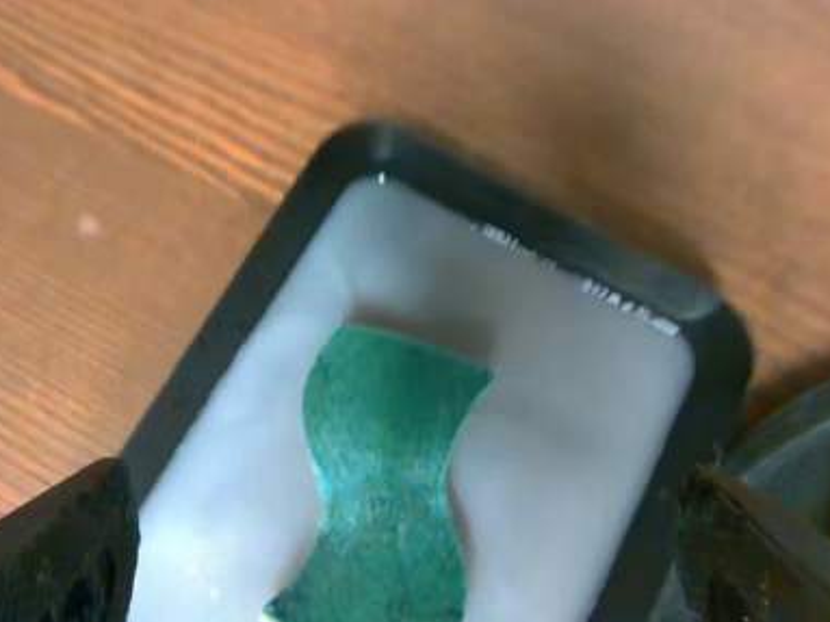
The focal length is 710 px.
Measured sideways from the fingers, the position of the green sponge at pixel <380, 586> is 9 mm left.
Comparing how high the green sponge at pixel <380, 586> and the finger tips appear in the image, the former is lower.
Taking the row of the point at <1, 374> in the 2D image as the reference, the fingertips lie below it.
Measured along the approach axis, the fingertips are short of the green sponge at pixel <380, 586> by 96 mm.
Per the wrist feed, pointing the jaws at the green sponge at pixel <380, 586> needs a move down.
